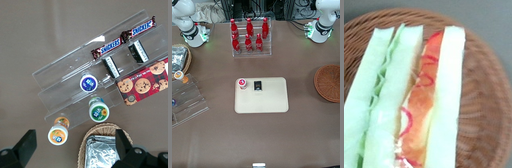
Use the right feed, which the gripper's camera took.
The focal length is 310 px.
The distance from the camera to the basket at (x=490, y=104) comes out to 16 in.
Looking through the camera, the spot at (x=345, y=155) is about 5 in away.
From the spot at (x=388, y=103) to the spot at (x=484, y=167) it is 12 in.
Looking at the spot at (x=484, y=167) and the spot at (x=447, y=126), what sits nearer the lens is the spot at (x=447, y=126).
